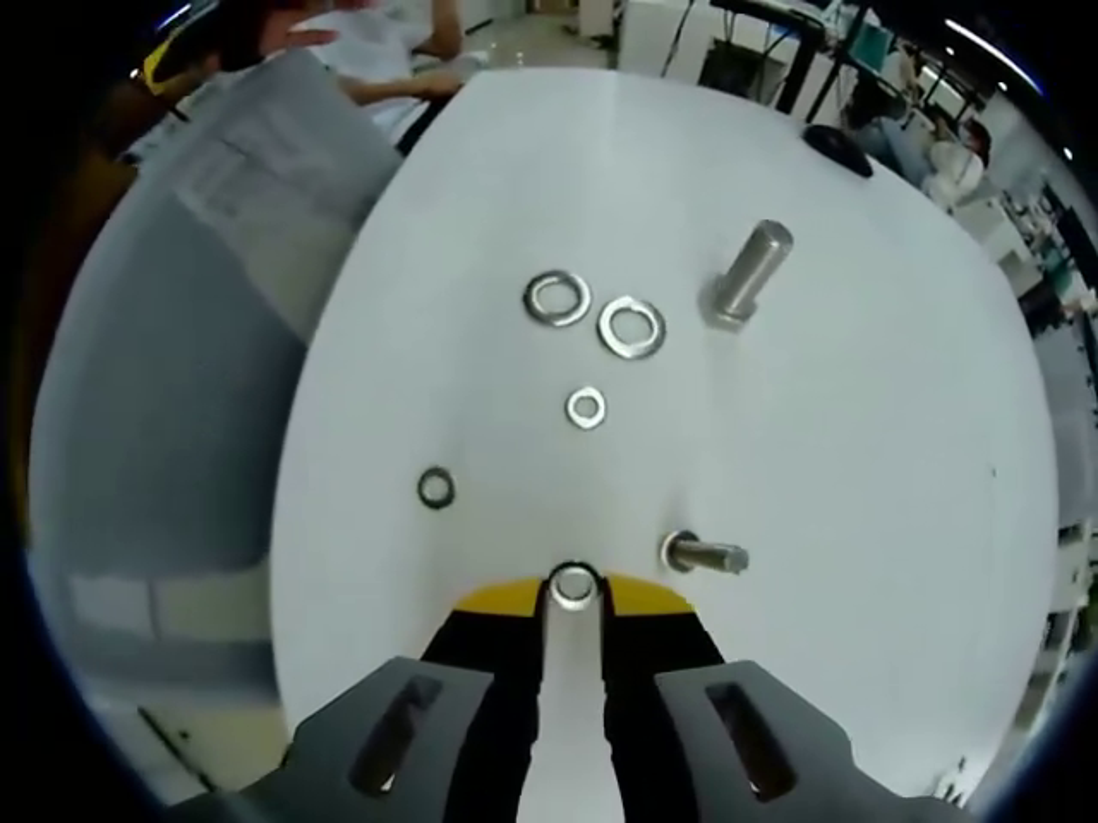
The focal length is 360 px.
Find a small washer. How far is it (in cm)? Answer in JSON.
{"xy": [589, 393], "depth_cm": 16.9}
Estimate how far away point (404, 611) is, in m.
0.140
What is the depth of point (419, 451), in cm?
16.1
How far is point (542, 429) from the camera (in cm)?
16.4
